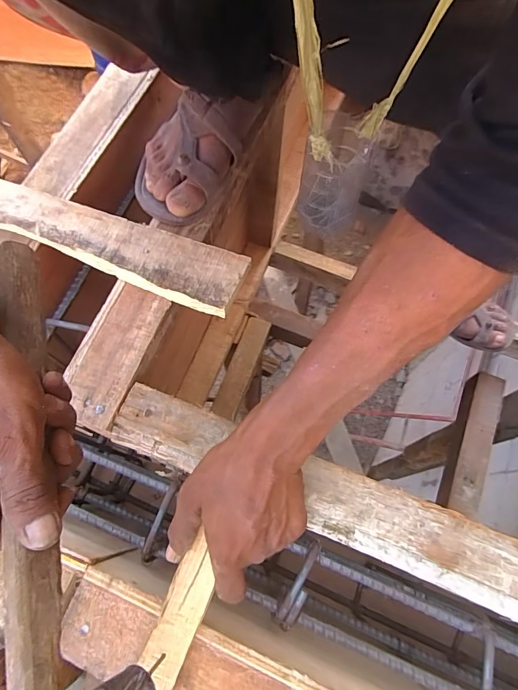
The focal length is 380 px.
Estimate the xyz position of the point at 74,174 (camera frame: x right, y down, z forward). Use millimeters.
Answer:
(-220, -201, 457)

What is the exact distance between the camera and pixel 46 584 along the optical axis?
194 mm

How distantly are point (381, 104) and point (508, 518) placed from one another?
4.458 feet

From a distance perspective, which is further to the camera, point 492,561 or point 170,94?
point 170,94

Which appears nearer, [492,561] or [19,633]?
[19,633]

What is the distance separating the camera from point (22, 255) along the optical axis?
0.891 feet

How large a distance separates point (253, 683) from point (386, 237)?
0.331m

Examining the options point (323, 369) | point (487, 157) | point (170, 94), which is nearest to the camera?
point (487, 157)

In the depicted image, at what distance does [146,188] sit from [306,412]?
324 millimetres

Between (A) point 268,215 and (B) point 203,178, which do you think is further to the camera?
(A) point 268,215

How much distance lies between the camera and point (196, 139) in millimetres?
419

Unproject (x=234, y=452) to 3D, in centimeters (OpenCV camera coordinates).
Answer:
(-1.9, 8.1, 28.0)

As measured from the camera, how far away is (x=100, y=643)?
0.919 feet

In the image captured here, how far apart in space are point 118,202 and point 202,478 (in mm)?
395

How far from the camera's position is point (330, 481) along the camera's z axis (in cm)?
32.6

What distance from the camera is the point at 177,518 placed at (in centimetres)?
28.8

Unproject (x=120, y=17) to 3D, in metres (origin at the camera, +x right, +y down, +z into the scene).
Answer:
(-0.076, -0.179, 0.218)

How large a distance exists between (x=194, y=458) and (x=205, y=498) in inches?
2.65

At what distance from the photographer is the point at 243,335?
82.0 cm

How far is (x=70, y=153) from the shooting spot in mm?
472

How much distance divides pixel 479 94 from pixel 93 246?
0.343m

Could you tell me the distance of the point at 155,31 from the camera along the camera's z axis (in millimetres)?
241

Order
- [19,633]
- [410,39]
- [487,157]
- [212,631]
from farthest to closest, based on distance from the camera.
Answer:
[410,39] > [212,631] > [487,157] > [19,633]
